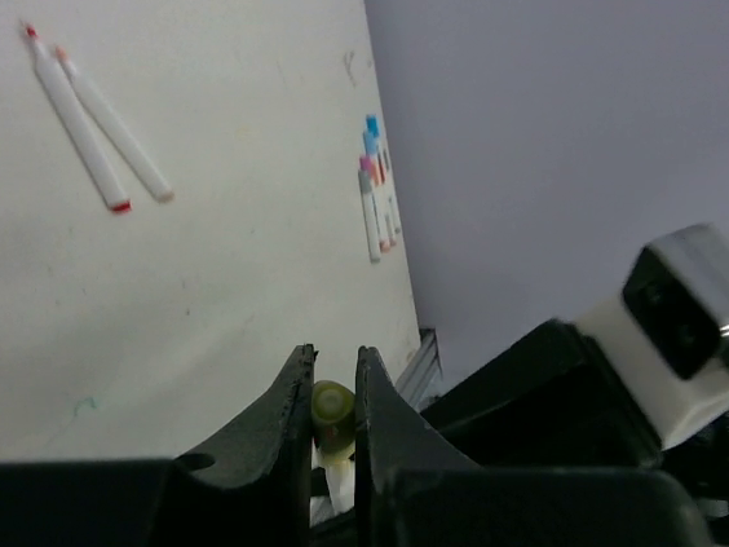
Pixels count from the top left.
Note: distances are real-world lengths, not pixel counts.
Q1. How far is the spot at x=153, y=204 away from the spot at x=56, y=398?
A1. 13.8 centimetres

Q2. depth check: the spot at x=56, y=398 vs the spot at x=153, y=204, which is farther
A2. the spot at x=153, y=204

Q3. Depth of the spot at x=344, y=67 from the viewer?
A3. 63.5 centimetres

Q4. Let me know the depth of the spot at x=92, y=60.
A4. 31.3 centimetres

